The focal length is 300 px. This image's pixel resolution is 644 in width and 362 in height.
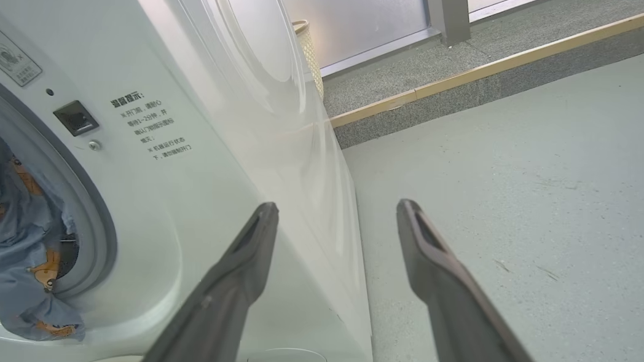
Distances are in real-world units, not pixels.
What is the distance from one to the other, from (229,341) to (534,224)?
2.092ft

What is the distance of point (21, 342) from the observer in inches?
15.72

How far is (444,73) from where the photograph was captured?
852 mm

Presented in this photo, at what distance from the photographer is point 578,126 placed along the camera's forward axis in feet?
2.249

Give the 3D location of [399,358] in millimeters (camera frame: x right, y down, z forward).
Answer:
(118, 273, 468)

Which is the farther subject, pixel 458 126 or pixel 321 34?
pixel 321 34

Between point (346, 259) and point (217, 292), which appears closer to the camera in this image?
point (217, 292)

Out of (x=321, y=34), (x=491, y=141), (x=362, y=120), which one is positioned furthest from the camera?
(x=321, y=34)

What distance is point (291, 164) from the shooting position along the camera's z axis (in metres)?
0.337

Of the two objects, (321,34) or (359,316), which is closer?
(359,316)

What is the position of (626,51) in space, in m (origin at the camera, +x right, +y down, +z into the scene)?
(0.871, -0.368, 0.775)

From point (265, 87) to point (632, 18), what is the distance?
1057 mm

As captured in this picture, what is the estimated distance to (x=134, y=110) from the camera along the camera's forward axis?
0.194 metres

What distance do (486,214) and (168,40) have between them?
62.0cm

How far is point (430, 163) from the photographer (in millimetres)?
773

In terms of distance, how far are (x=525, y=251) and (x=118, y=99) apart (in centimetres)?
61.1

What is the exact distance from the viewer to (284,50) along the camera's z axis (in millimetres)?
448

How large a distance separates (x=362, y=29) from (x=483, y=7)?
1.383 feet

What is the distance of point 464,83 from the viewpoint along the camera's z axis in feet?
2.778

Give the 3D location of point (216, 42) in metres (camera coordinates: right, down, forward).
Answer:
(-0.083, -0.109, 0.234)

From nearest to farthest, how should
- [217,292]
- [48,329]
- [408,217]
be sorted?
[217,292] → [408,217] → [48,329]

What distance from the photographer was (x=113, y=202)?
10.55 inches

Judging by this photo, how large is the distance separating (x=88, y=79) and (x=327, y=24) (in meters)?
0.997
